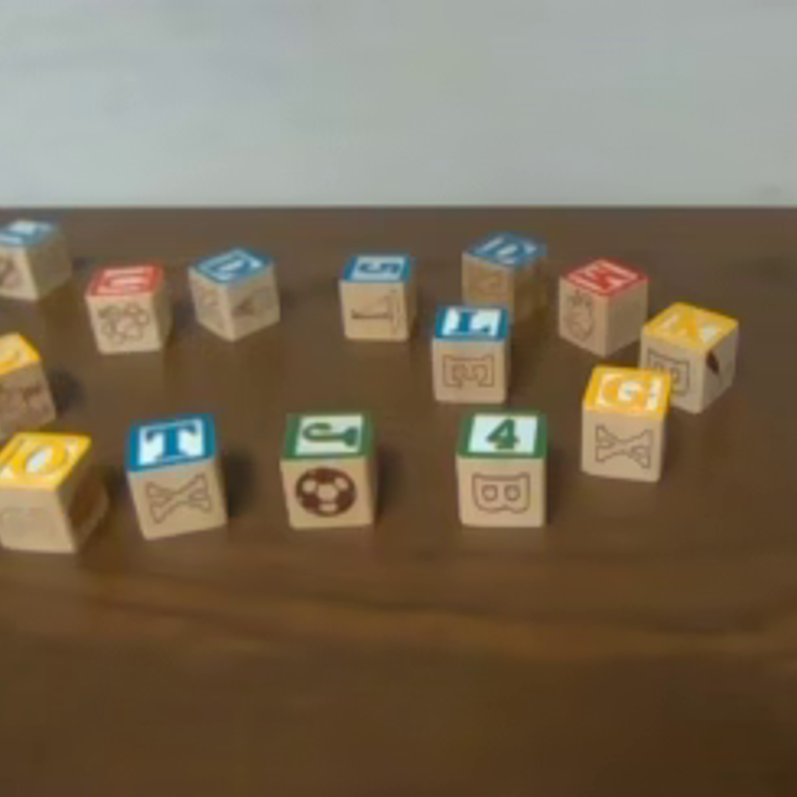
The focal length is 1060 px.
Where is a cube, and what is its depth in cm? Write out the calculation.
Location: (174, 450)
Opposite edges: (167, 421), (182, 530)
Apparent size = √((182 - 167)² + (530 - 421)²) = 110 px
Actual size ≈ 3.9 cm
Depth = focal length × actual size / apparent size = 1060 × 3.9 / 110 = 37.6 cm
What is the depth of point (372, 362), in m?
0.47
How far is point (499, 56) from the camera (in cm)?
58.1
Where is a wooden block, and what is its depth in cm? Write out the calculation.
Location: (333, 453)
Opposite edges: (328, 414), (328, 525)
Apparent size = 525 - 414 = 111 px
Actual size ≈ 3.9 cm
Depth = focal length × actual size / apparent size = 1060 × 3.9 / 111 = 37.2 cm
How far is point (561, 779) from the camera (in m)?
0.29
